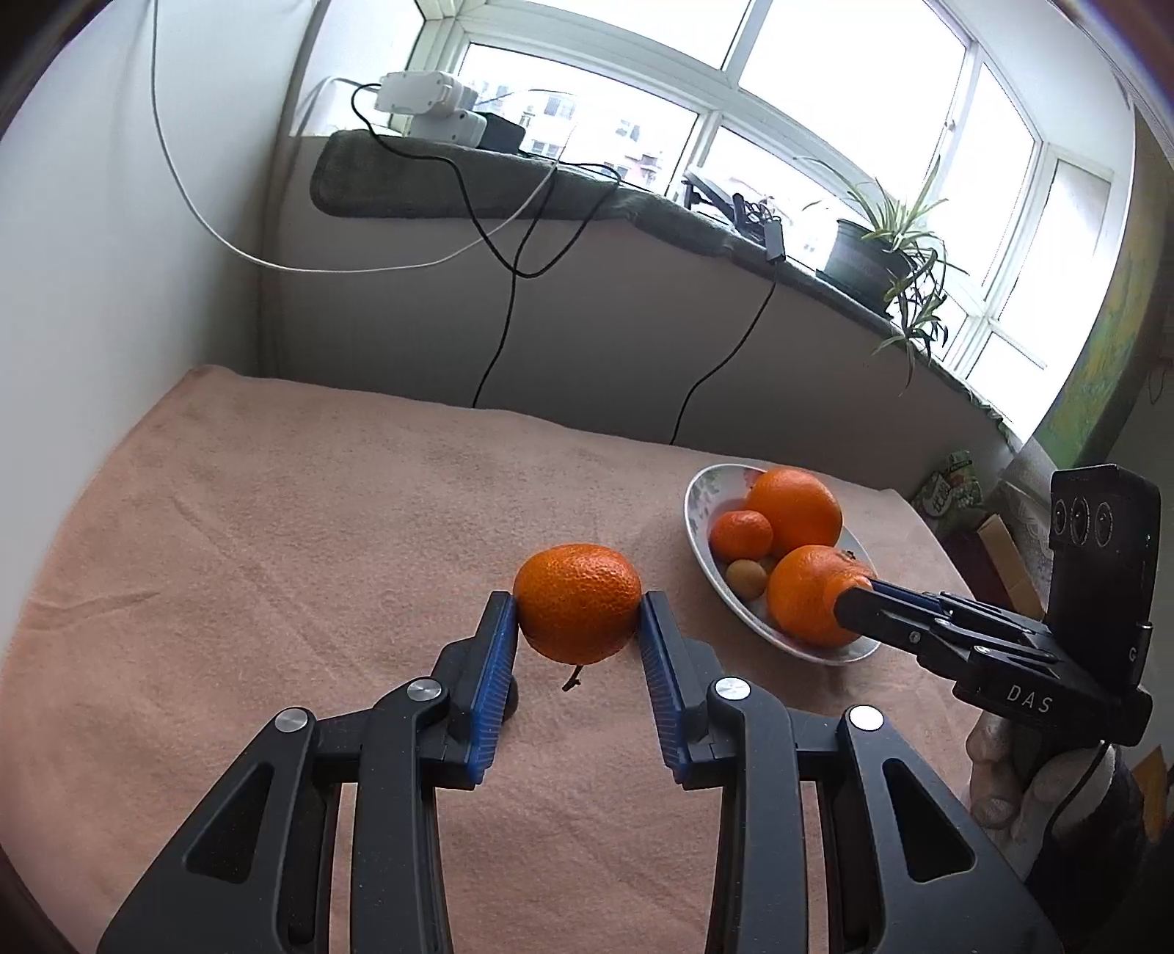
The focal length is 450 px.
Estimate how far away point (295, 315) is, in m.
0.382
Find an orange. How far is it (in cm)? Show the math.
Pixel: (577, 594)
Edge pixels: (517, 604), (638, 604)
Apparent span = 638 - 517 = 121 px
Real span: about 3.3 cm
Depth = focal length * real span / apparent span = 450 * 3.3 / 121 = 12.3 cm
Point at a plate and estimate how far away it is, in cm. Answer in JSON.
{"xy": [719, 488], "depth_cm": 32.4}
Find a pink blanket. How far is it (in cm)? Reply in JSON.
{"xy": [275, 544], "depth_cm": 19.5}
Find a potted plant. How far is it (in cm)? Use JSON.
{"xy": [874, 279], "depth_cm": 51.2}
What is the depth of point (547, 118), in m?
0.885
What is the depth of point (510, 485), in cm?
28.7
